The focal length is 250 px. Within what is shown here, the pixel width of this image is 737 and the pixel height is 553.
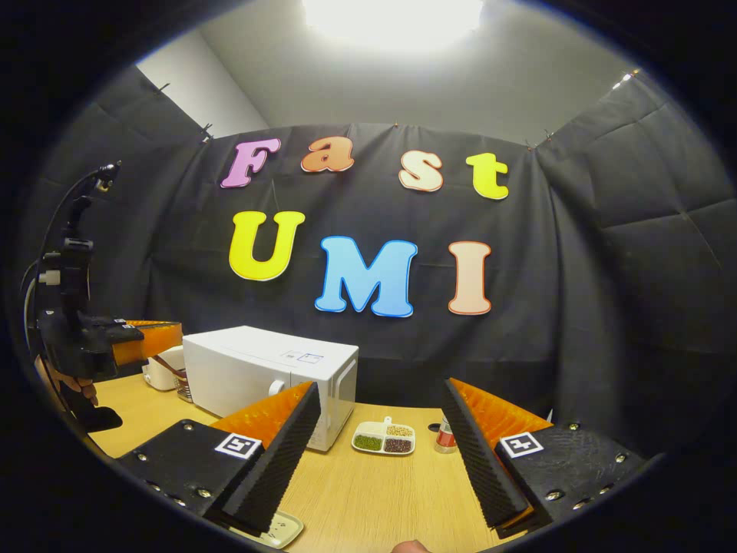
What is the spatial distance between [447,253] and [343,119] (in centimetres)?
231.5

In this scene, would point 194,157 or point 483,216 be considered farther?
point 194,157

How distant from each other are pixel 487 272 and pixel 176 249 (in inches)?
53.84

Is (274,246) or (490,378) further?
(274,246)

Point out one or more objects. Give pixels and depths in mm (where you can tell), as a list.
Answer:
- clear bottle [442, 438]
- white microwave [265, 369]: 424 mm
- white toaster [160, 369]

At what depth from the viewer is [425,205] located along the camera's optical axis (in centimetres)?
88.8

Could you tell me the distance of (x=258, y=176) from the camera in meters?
0.970

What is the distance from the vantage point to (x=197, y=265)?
0.902 m

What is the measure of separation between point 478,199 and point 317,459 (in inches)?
43.00

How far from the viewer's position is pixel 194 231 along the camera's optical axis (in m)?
0.928

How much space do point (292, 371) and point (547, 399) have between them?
90.4 centimetres

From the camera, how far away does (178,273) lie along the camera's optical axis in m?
0.895

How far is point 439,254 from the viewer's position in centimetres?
84.9

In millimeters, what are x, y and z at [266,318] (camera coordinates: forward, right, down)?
(871, -395, 179)

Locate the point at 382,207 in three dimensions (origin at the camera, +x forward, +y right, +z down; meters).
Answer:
(0.898, 0.052, -0.297)

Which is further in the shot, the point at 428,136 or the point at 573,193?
the point at 428,136

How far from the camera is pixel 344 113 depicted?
80.33 inches

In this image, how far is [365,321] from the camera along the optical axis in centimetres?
84.2
